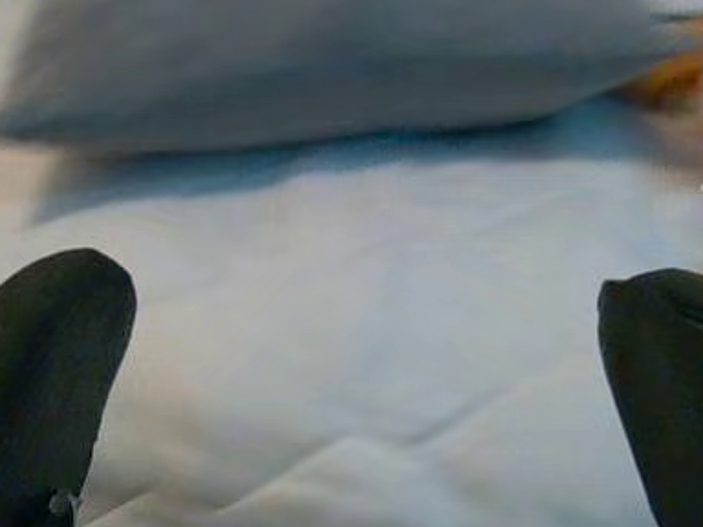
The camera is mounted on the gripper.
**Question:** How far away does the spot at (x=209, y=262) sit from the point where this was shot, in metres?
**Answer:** 0.428m

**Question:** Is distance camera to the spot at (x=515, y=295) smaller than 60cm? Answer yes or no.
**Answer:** yes

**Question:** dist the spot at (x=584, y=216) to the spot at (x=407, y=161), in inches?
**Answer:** 4.5in

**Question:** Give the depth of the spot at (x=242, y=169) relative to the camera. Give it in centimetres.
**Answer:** 48.5cm

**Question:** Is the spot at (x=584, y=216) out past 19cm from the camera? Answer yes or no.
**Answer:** yes

